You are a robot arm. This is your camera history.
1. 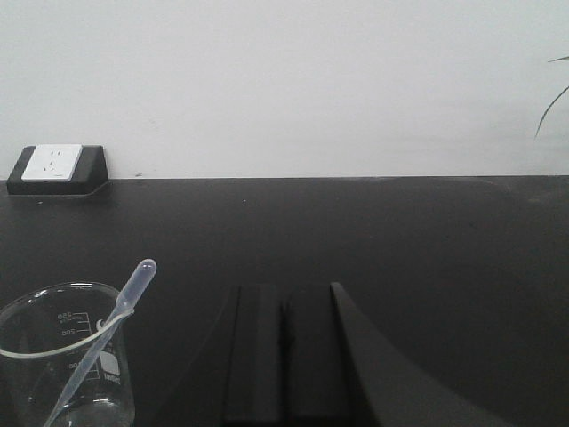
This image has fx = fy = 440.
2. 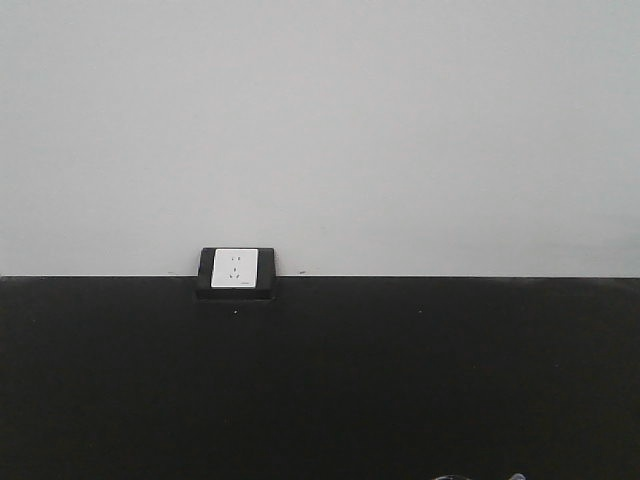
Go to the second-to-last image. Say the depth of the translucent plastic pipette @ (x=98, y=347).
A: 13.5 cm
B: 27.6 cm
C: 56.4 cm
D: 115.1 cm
B: 27.6 cm
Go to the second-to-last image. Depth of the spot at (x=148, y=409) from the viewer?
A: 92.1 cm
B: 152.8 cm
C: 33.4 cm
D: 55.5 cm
C: 33.4 cm
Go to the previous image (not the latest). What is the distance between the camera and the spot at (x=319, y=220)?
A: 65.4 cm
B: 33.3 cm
A: 65.4 cm
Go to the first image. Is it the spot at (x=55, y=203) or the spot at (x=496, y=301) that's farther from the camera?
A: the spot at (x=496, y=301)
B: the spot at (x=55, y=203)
B: the spot at (x=55, y=203)
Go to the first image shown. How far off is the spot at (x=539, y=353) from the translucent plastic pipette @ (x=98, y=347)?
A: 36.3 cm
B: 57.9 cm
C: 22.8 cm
A: 36.3 cm
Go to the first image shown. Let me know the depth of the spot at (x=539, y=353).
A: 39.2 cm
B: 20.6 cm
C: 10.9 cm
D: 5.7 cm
A: 39.2 cm
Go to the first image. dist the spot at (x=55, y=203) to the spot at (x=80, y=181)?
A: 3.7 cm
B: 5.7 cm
B: 5.7 cm
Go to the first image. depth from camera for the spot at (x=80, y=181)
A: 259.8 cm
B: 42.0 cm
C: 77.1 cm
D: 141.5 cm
C: 77.1 cm
